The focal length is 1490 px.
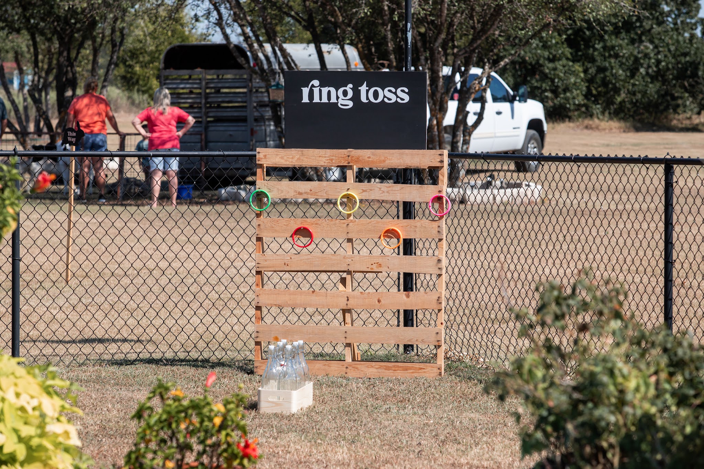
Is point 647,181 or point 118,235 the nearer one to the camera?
point 118,235

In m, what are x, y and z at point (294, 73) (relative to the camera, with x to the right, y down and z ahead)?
(-0.36, -1.00, 9.27)

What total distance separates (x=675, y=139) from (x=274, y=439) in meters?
50.2

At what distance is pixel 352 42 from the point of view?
26.3m

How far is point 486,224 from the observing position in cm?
1983

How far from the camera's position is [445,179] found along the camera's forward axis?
29.7ft

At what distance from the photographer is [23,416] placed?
450 centimetres

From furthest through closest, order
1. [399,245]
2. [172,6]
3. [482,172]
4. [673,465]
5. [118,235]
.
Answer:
[482,172]
[172,6]
[118,235]
[399,245]
[673,465]

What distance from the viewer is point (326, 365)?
30.5 ft

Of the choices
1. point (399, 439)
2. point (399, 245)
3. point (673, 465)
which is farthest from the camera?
point (399, 245)

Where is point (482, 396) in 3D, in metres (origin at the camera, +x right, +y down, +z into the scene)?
(0.76, 0.94, 8.65)

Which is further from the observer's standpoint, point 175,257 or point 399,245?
point 175,257

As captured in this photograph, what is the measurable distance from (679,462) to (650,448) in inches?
7.6

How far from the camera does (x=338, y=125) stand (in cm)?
934

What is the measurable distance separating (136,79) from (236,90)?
152ft

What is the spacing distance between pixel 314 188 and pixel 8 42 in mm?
49476

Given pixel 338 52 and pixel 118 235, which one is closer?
pixel 118 235

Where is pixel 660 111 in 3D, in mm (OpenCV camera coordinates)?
(14216, -5680, 68687)

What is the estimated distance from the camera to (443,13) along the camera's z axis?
67.5 ft

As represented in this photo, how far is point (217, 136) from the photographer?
89.7 feet

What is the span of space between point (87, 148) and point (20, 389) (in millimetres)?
17706

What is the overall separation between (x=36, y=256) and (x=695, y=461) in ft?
43.9

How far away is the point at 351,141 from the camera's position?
30.6 ft
